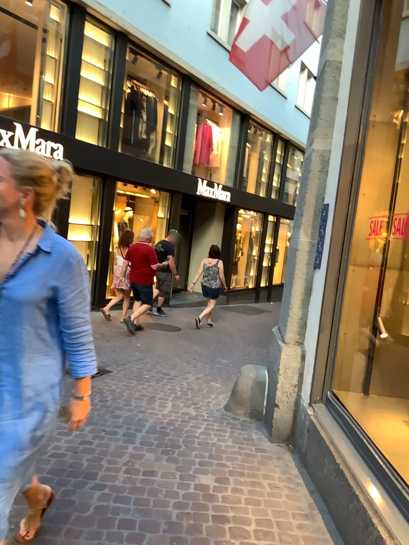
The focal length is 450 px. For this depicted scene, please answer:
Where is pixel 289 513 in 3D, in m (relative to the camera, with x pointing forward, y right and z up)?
(2.36, 0.45, -1.28)

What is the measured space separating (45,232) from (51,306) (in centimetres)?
26

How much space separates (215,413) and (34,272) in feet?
8.74

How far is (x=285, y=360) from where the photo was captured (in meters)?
3.29

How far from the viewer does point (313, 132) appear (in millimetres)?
3396

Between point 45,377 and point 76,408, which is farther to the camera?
point 76,408

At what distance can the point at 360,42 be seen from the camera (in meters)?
2.87

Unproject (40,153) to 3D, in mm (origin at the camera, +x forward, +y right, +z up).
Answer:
(1479, -533, 370)

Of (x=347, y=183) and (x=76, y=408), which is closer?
(x=76, y=408)

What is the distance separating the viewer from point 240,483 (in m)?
2.61

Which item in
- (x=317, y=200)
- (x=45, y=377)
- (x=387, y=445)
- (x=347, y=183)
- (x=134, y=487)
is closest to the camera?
(x=45, y=377)

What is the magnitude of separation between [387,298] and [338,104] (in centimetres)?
130

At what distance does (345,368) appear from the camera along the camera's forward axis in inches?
118

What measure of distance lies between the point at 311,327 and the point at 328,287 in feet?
1.33

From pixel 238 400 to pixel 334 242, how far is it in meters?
1.66

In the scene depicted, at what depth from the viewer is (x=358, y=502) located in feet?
6.61

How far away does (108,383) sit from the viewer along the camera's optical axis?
4.28 m

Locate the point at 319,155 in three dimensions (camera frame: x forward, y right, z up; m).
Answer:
(3.22, 0.82, 0.79)

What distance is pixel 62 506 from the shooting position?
2234 mm

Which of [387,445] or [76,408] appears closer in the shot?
[76,408]

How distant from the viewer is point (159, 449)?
2967 millimetres

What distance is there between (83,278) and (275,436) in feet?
7.46

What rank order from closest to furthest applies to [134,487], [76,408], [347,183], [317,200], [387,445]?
[76,408], [387,445], [134,487], [347,183], [317,200]
